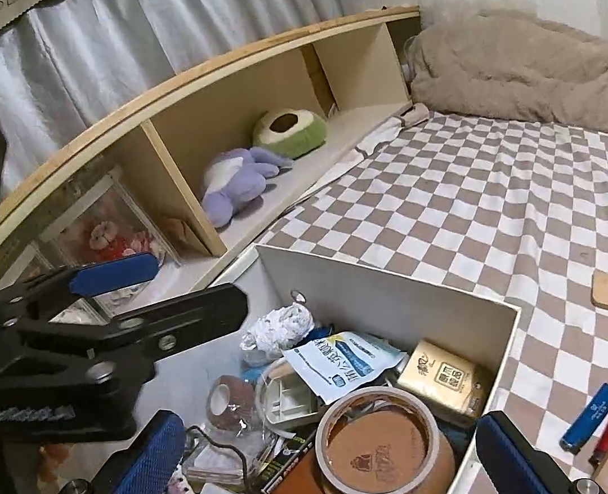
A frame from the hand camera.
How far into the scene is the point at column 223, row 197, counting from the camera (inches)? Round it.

24 in

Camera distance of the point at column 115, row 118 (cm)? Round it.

39 cm

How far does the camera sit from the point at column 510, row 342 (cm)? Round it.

18 cm

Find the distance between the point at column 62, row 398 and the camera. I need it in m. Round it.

0.06 m

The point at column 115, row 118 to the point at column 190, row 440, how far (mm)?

396 mm

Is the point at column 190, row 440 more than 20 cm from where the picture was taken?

yep

